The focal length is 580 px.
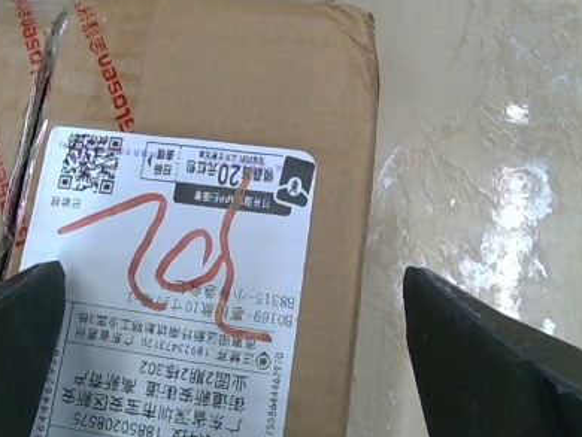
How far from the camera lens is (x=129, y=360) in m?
0.14

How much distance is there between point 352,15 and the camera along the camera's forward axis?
15.8 centimetres

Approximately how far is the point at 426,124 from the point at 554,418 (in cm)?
28.3

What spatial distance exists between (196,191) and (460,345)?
76 millimetres

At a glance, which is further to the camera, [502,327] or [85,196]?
[85,196]

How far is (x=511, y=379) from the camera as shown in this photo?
89 millimetres

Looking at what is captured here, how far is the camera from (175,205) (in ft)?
0.49

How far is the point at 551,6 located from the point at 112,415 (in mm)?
338

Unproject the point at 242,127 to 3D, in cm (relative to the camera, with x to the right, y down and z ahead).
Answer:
(-1.3, -2.4, 15.4)

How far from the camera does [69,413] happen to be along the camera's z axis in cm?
14.3

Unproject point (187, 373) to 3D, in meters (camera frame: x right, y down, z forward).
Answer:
(-0.025, 0.038, 0.143)

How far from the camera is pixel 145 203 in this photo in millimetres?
151

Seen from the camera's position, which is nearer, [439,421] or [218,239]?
[439,421]

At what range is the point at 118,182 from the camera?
0.15 m

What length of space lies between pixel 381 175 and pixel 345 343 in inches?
8.19

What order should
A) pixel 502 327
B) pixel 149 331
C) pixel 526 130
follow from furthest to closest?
pixel 526 130 > pixel 149 331 > pixel 502 327

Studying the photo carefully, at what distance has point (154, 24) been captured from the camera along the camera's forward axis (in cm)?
16.1

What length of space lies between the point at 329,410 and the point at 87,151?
0.300 ft

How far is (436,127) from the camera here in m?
0.34

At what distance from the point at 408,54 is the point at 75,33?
0.779 feet

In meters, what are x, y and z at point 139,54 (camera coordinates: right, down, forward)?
(-0.043, -0.046, 0.159)

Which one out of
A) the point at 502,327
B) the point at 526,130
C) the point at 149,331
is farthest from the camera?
the point at 526,130

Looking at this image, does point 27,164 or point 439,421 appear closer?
point 439,421
